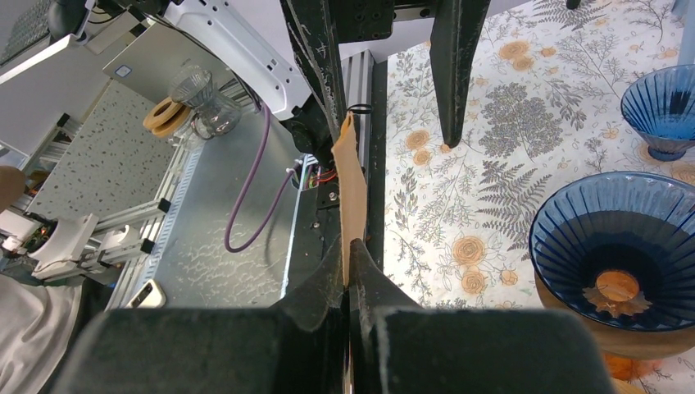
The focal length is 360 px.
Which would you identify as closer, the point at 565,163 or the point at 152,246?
the point at 565,163

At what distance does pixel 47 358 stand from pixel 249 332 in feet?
3.519

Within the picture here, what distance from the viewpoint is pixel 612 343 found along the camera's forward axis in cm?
21.5

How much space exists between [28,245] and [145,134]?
163.6 centimetres

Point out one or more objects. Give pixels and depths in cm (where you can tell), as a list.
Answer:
- blue dripper (618, 263): 25.0 cm
- tan coffee filter (354, 189)
- flowered worktop (492, 180): 47.6 cm

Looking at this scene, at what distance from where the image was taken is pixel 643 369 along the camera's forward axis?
30.8 centimetres

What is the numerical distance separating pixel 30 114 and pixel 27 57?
1594mm

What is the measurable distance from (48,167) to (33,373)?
153.0 cm

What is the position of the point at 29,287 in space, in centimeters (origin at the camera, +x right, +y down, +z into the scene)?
(-81.4, 21.9, 88.7)

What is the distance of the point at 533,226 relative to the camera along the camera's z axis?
0.738ft

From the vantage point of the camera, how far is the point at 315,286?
0.299 feet

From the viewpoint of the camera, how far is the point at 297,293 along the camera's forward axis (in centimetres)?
8.8

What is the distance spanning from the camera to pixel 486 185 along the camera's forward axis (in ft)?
1.561

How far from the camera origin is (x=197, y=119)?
2.815 ft

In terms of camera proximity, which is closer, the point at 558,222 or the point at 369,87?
the point at 558,222

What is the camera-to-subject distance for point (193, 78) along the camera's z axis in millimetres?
822

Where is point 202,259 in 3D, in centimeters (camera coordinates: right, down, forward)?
(-28.3, 11.2, 67.3)
